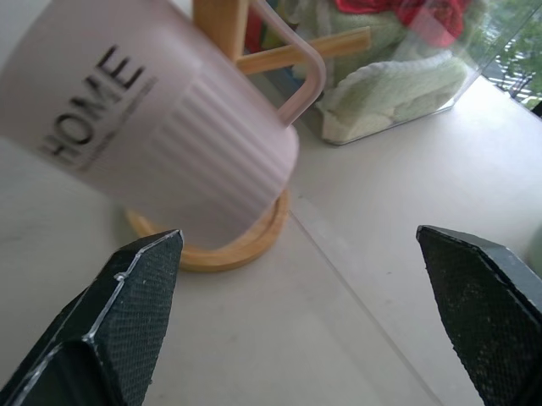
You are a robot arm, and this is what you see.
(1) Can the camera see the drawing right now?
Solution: No
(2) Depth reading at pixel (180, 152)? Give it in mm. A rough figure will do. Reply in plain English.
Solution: The depth at pixel (180, 152) is 127 mm.
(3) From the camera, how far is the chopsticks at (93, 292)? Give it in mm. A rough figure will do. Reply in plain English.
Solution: No chopsticks in view, so I can't say.
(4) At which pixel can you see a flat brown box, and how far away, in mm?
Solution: I don't see the flat brown box anywhere in the frame.
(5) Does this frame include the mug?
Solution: Yes
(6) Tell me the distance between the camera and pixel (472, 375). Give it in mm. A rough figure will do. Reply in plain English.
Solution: Relative to the camera, pixel (472, 375) sits at a depth of 74 mm.
